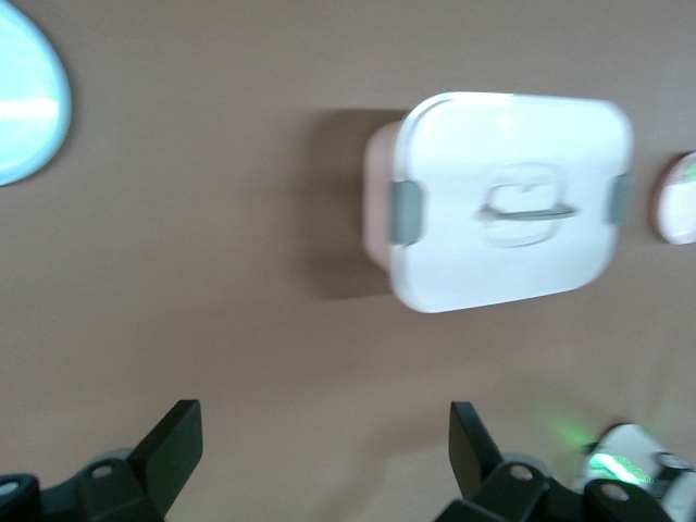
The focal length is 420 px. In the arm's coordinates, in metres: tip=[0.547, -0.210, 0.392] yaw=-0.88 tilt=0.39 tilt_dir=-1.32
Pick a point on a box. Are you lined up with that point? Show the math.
Box: pixel (510, 200)
Spot straight below the gripper: (230, 243)
Gap right in the image ≈ 0.300 m
Gap up in the image ≈ 0.050 m
Image right, in the arm's axes = (cos(yaw), sin(yaw)) = (cos(-0.88), sin(-0.88)) = (0.637, -0.771)
Image up, in the arm's axes = (-sin(yaw), cos(yaw)) = (0.771, 0.637)
Move = gap right × image right + gap up × image up = 0.300 × (0.637, -0.771) + 0.050 × (0.771, 0.637) = (0.230, -0.199) m
Goal = tip + move = (0.547, -0.210) + (0.230, -0.199) = (0.777, -0.409) m
Length of the move = √(0.230² + (-0.199)²) = 0.304 m
Lined up (within 0.02 m)? 0.304 ≥ 0.02, so no
